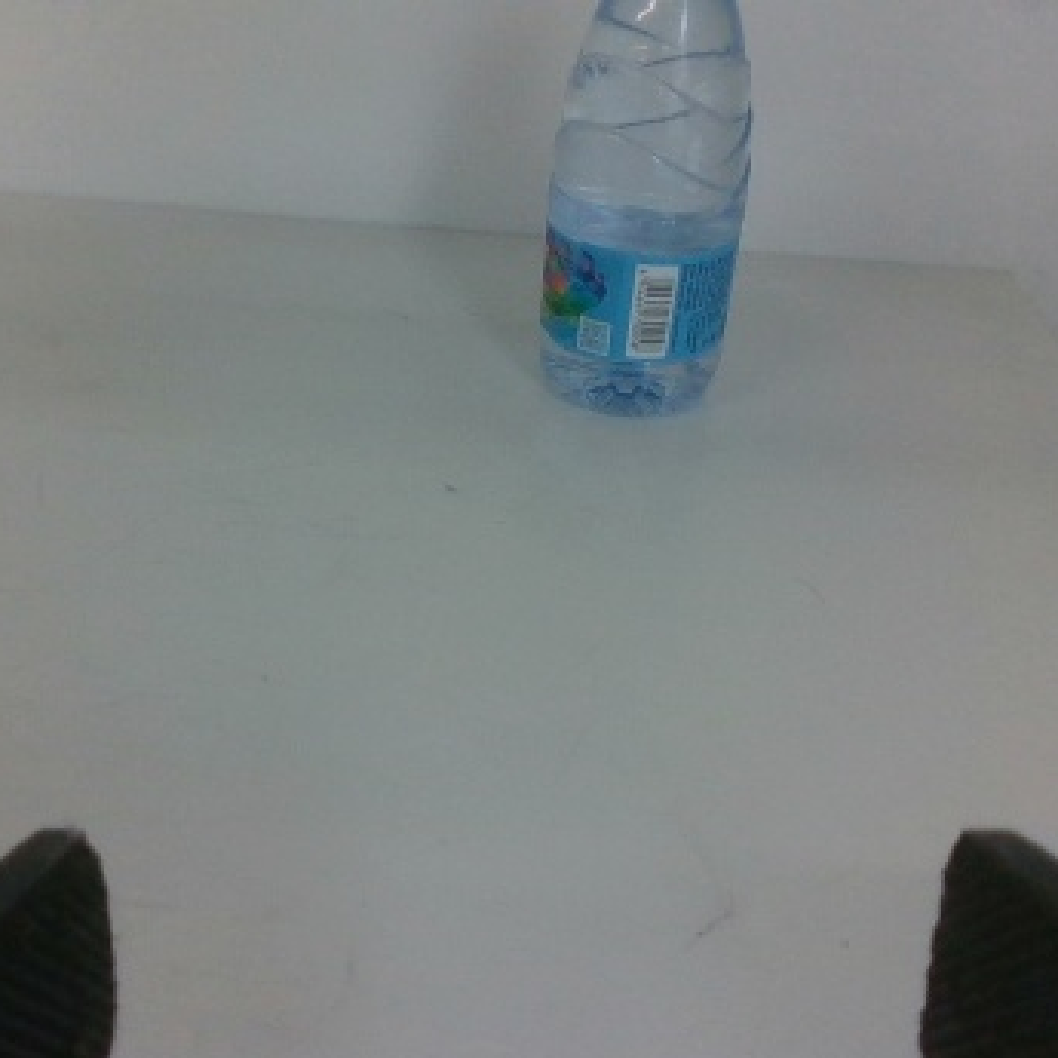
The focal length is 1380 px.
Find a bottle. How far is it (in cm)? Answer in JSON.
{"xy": [651, 148], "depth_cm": 43.6}
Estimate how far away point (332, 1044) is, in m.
0.26
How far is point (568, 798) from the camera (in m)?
0.32
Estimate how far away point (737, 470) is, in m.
0.46
